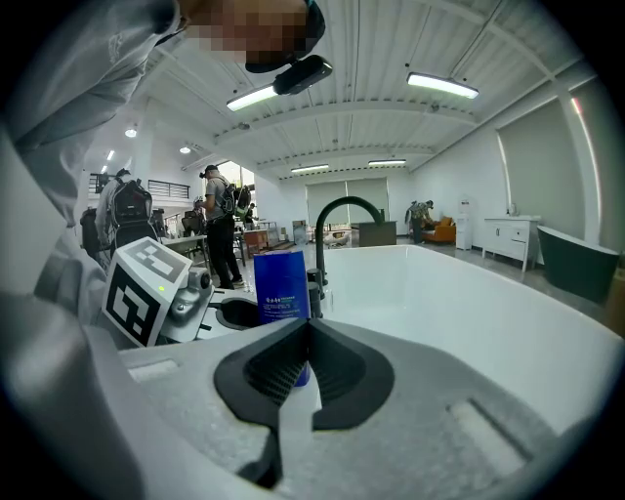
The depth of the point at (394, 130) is 256 cm.
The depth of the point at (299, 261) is 14 cm.
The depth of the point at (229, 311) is 15 cm.
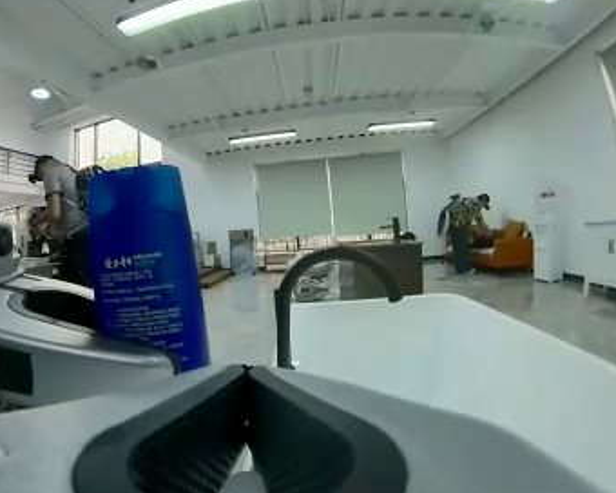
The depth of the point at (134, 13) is 132 cm.
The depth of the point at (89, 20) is 142 cm.
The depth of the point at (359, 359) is 114 cm.
